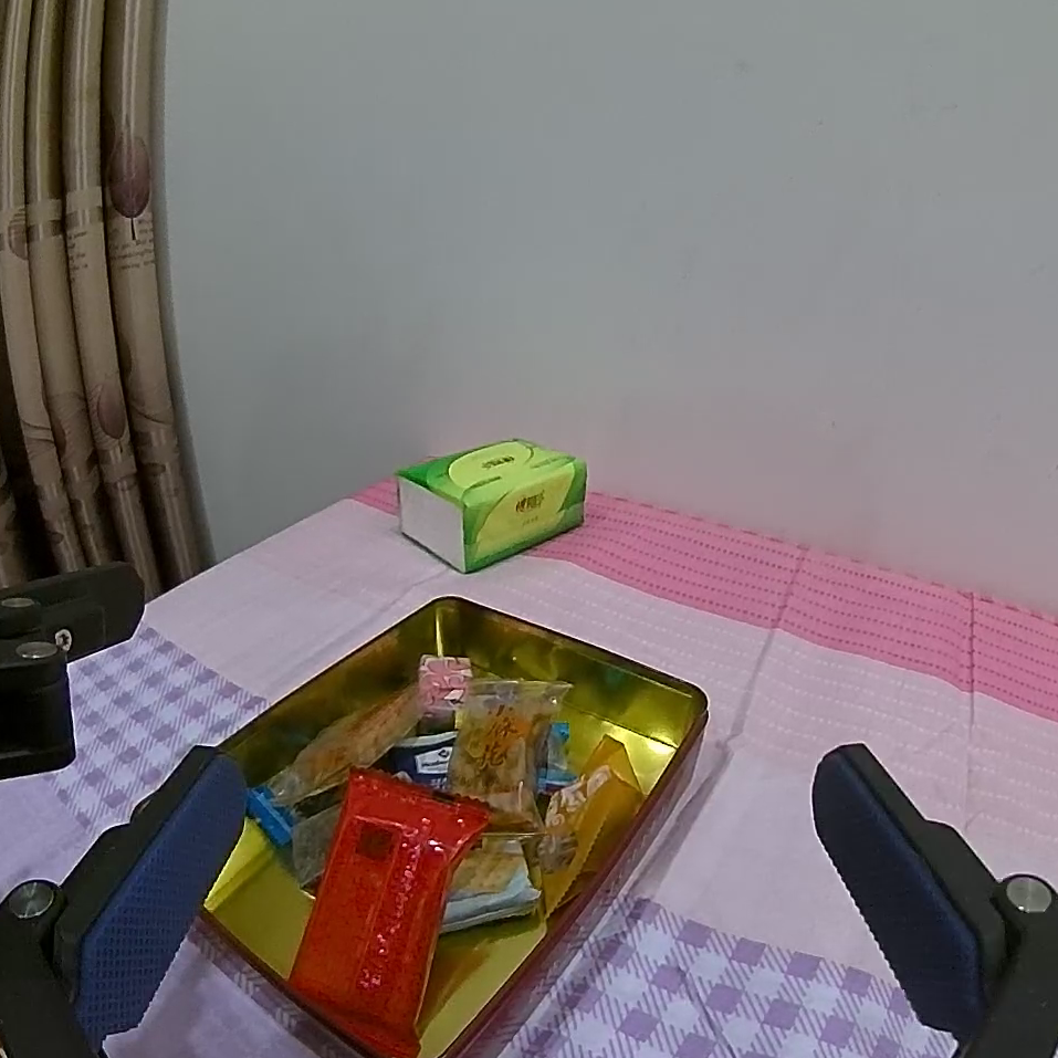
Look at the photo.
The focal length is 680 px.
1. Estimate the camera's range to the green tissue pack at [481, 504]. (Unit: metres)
Depth: 0.512m.
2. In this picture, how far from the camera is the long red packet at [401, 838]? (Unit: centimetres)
The camera is 24.7cm from the long red packet at [401, 838].
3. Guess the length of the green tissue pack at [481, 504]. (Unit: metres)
Maybe 0.160m.
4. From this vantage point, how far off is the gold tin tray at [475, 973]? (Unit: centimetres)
About 24.3cm from the camera.
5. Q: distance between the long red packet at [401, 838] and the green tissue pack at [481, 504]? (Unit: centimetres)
I'd say 30.4cm.
